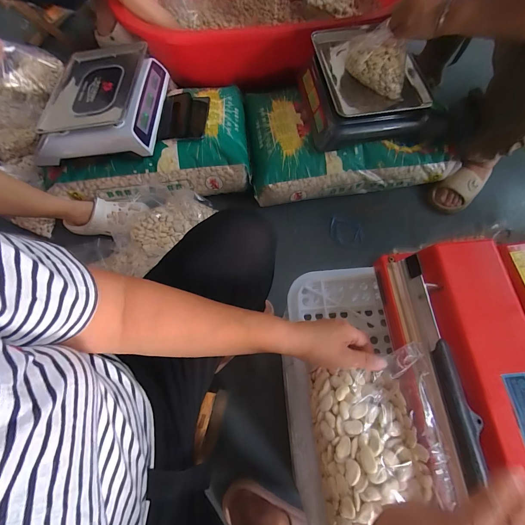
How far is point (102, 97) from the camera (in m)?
0.742
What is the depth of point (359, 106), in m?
0.707
